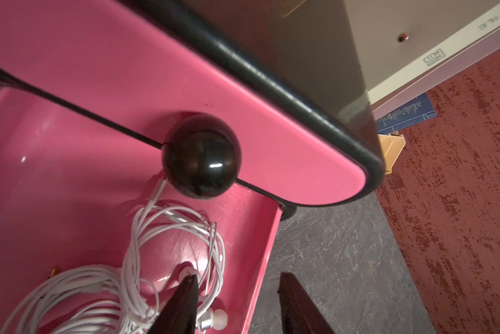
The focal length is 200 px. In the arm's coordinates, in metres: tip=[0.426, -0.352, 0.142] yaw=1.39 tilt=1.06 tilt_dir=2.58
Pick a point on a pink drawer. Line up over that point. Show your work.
Pink drawer: at (16, 178)
Spot straight below the gripper: (164, 283)
Offset right in the image ≈ -0.105 m
Offset up in the image ≈ 0.048 m
Image right, in the arm's axes = (cos(yaw), sin(yaw)) = (cos(1.39), sin(1.39)) = (0.180, 0.984)
Image up, in the arm's axes = (-sin(yaw), cos(yaw)) = (-0.984, 0.180)
Move = offset right × image right + offset up × image up = -0.105 × (0.180, 0.984) + 0.048 × (-0.984, 0.180) = (-0.066, -0.095) m
Goal = tip + move = (0.426, -0.352) + (-0.066, -0.095) = (0.360, -0.447) m
Length of the move = √((-0.066)² + (-0.095)²) = 0.116 m
Lined up to begin with (within 0.02 m)? 0.116 ≥ 0.02, so no
